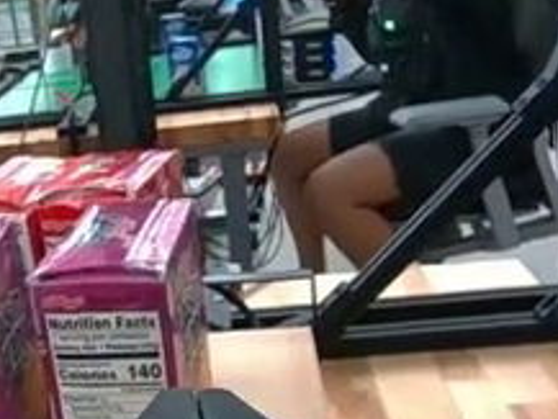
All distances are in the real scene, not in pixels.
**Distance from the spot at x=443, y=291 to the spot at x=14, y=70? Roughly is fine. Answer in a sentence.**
The vector from the spot at x=14, y=70 to the spot at x=443, y=291 has a length of 168 cm.

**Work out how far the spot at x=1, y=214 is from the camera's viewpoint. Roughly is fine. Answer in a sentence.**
Measured from the camera, the spot at x=1, y=214 is 34 cm away.

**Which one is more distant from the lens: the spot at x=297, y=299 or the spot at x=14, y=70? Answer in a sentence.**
Between the spot at x=297, y=299 and the spot at x=14, y=70, the more distant from the lens is the spot at x=14, y=70.

